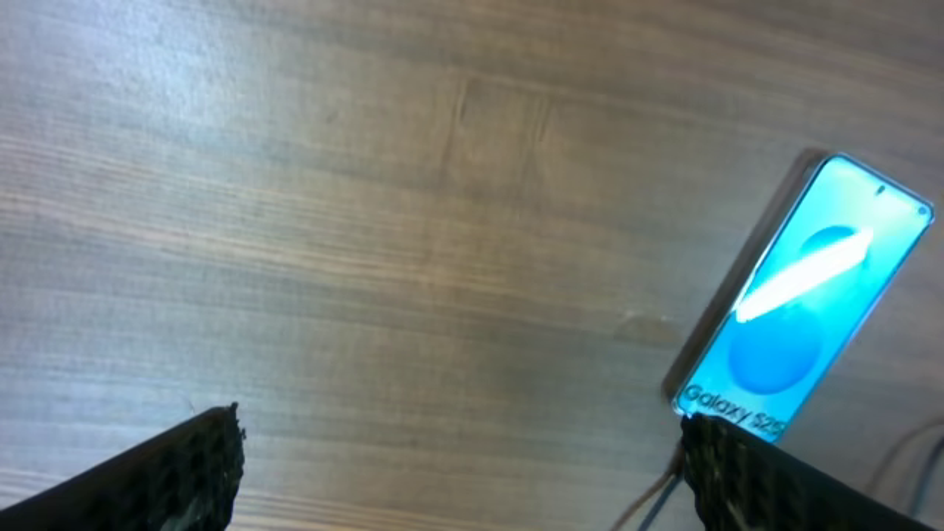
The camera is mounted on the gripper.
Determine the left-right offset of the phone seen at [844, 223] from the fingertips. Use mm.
right 181
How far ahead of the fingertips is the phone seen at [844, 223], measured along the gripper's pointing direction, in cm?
14.6
